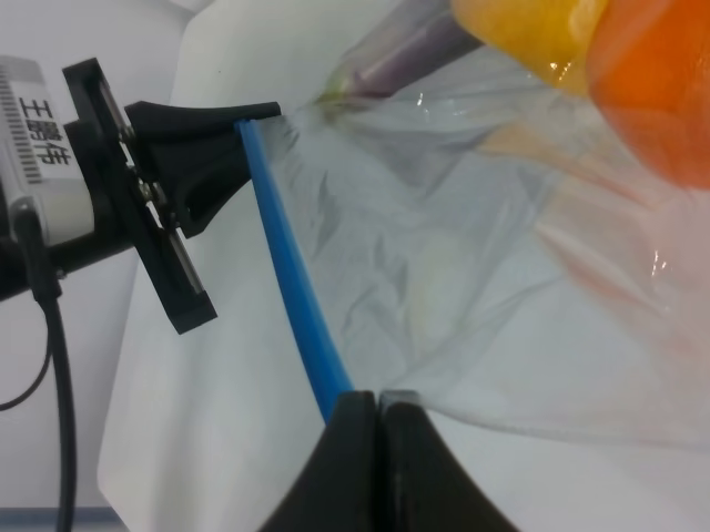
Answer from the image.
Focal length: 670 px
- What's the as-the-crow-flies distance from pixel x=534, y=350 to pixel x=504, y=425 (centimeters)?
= 3.7
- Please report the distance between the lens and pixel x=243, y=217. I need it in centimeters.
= 56.8
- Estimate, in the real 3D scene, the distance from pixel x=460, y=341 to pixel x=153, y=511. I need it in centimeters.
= 39.7
